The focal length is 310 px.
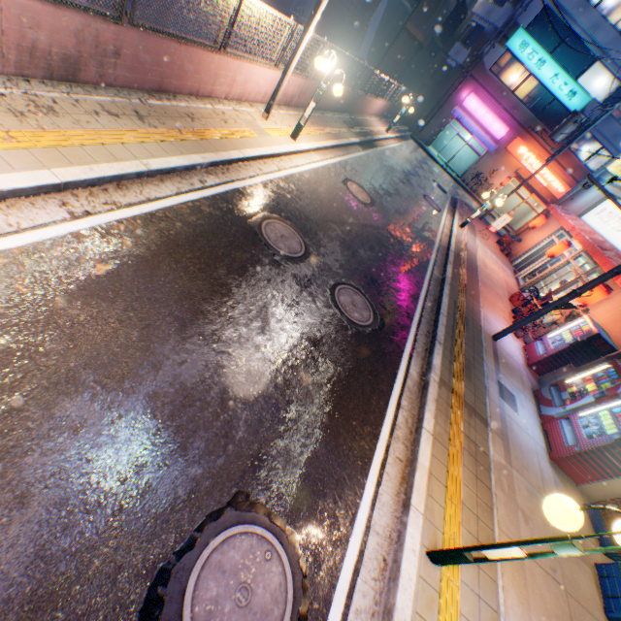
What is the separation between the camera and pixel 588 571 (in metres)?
5.59

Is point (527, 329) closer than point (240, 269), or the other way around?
point (240, 269)

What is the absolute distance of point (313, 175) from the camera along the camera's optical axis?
962cm

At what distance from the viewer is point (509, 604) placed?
4.17 metres

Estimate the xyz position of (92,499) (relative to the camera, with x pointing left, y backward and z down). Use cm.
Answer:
(182, -260, 158)

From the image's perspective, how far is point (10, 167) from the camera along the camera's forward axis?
12.1ft

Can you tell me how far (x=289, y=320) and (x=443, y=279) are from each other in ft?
23.5

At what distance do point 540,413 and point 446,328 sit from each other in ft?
11.1

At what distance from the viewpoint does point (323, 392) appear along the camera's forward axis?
186 inches

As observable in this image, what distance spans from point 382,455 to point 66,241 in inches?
203

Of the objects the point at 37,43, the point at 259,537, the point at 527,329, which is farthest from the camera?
the point at 527,329

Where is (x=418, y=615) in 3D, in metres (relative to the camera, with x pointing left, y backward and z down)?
(-1.18, -3.38, 3.32)

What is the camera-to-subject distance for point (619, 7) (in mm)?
21594

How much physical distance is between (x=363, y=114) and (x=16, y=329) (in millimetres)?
21234

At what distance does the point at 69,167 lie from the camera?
4168 mm

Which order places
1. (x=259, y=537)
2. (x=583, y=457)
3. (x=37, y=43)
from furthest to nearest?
(x=583, y=457) > (x=37, y=43) > (x=259, y=537)

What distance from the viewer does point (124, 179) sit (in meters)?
4.78

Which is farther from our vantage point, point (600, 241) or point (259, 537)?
point (600, 241)

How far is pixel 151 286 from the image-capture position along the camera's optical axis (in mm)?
4086

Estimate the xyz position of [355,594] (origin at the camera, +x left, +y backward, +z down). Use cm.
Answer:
(-48, -333, 305)

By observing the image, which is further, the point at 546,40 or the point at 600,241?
the point at 546,40

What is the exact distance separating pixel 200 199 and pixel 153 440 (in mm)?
4274

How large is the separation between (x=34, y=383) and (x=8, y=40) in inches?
186
